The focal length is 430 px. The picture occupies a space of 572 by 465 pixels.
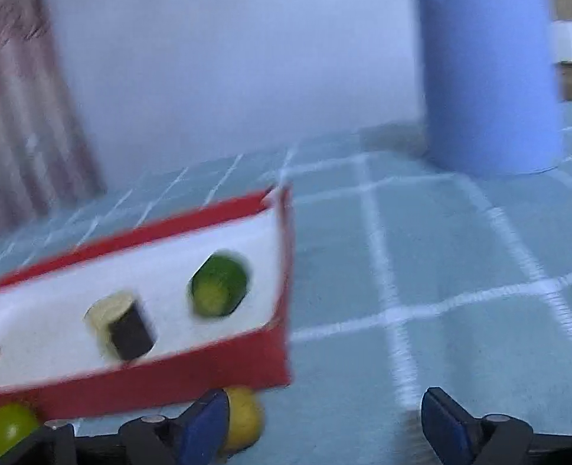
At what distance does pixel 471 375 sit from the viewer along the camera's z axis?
0.171 meters

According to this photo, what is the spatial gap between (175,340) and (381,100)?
0.920 m

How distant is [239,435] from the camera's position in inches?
6.35

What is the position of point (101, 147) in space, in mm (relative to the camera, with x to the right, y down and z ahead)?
(-618, -297, 1380)

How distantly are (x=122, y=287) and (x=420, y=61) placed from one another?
0.344 meters

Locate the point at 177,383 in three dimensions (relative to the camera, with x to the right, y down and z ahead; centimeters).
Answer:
(-5.2, 6.9, 19.6)

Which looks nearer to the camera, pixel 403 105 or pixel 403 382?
pixel 403 382

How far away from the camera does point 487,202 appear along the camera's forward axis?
32.3 centimetres

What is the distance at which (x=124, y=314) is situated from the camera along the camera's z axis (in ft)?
0.792

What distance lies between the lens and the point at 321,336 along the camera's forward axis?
0.228 metres

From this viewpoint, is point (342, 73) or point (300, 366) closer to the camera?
point (300, 366)

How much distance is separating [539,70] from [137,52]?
3.767 feet

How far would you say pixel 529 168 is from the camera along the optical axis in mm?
356

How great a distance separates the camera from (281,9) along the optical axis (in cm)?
101.0

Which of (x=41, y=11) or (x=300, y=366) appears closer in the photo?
(x=300, y=366)

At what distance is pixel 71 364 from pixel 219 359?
14.0cm

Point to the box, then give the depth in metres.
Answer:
(95, 387), 0.195 metres

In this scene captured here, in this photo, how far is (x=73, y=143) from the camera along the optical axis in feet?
4.550

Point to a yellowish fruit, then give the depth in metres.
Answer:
(244,417), 0.163 metres

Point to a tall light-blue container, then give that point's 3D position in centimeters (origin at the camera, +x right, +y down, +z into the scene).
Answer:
(491, 57), at (17.3, -15.8, 33.4)
